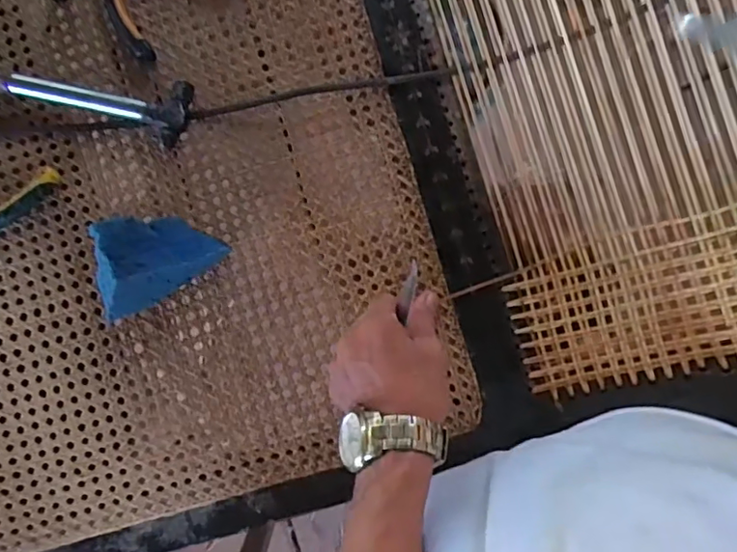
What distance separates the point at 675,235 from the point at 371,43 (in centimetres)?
29.5

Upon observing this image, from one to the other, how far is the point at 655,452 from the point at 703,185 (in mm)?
208

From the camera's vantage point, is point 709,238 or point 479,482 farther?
point 709,238

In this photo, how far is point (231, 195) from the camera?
0.481 meters

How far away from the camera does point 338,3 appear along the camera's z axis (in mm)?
495

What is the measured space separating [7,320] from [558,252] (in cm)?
47.6

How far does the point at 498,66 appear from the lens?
0.489 metres

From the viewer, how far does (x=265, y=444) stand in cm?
47.0

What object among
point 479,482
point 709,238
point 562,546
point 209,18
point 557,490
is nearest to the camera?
point 562,546

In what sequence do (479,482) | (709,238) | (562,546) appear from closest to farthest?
1. (562,546)
2. (479,482)
3. (709,238)

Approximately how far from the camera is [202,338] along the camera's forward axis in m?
0.471

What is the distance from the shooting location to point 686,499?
0.297 m

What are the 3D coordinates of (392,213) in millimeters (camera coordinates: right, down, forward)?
(20, -54, 490)

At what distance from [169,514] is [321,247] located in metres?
0.262

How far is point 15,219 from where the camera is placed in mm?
461

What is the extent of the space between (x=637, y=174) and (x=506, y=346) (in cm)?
17.3

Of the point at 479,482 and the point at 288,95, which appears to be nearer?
the point at 479,482

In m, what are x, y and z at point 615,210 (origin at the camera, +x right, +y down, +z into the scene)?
(0.198, -0.053, 0.468)

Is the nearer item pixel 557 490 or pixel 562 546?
pixel 562 546

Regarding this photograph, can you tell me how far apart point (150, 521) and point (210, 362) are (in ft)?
0.477

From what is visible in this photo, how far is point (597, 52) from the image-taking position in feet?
1.524

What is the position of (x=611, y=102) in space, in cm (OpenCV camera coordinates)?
(19.3, -13.8, 46.3)

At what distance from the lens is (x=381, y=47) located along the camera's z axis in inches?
19.56
